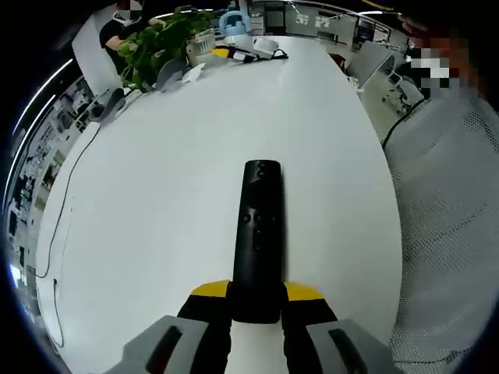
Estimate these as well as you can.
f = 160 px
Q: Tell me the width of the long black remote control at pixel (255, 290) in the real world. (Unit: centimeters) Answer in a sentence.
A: The true width of the long black remote control at pixel (255, 290) is 3.6 cm.
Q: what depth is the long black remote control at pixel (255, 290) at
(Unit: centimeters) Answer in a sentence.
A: The long black remote control at pixel (255, 290) lies at roughly 10.2 cm from the camera.
